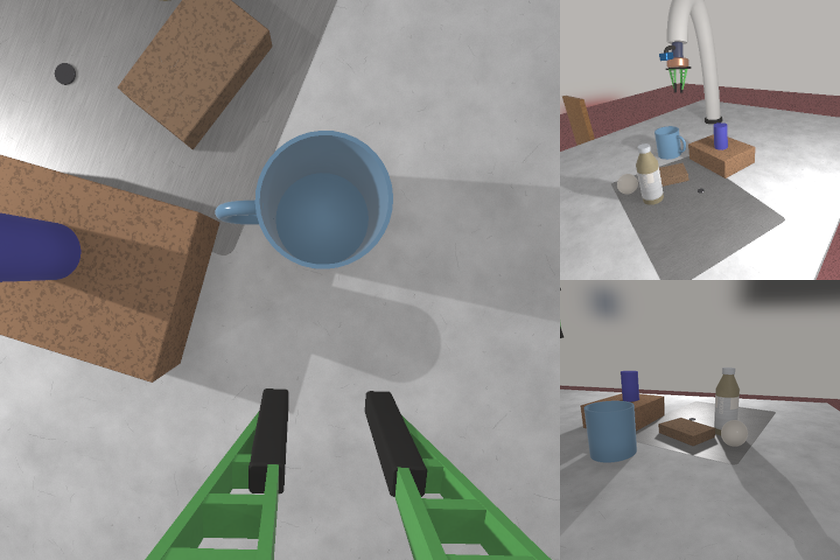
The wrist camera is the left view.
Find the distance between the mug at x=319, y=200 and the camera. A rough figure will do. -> 32 cm
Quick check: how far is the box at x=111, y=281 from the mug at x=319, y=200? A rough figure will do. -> 18 cm
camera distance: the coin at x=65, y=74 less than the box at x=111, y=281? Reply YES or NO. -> NO
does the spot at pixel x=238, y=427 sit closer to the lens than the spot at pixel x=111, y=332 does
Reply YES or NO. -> NO
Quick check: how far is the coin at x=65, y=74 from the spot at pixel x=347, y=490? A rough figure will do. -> 46 cm
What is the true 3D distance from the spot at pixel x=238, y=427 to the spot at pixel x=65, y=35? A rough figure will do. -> 40 cm
